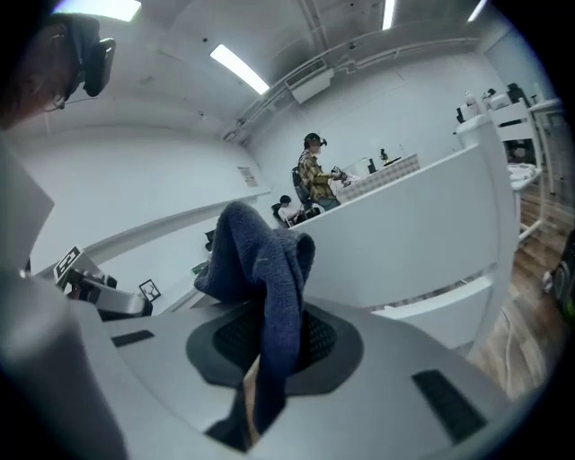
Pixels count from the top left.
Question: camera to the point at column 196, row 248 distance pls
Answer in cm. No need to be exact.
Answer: Its depth is about 162cm.

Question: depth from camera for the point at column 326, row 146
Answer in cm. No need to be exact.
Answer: That's 270cm.

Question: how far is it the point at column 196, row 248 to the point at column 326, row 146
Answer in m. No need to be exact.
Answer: Roughly 3.17m in a straight line.

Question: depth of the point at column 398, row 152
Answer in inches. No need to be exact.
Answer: That's 83in.

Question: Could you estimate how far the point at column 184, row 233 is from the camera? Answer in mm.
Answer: 1559mm from the camera.

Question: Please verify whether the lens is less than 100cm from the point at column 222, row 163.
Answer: no

